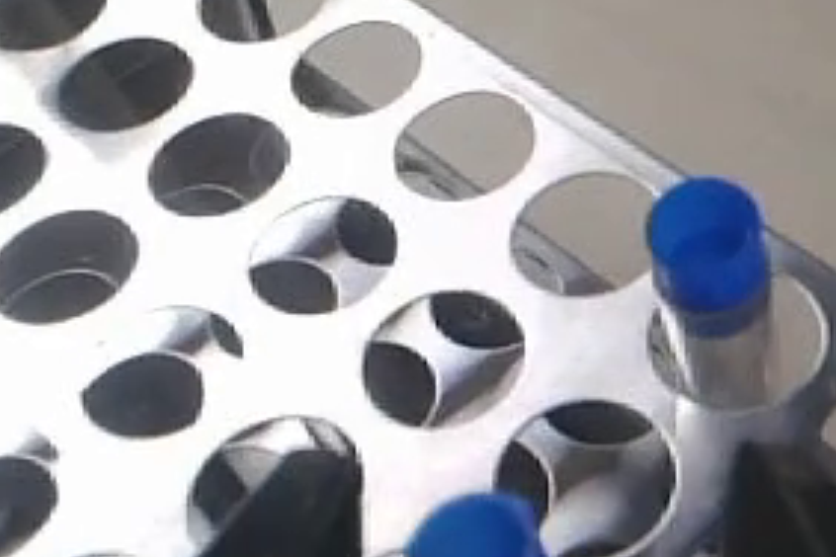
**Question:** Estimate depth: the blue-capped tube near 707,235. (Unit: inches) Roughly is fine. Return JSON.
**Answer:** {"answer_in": 6}

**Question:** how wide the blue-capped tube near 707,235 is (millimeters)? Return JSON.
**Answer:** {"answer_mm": 11}

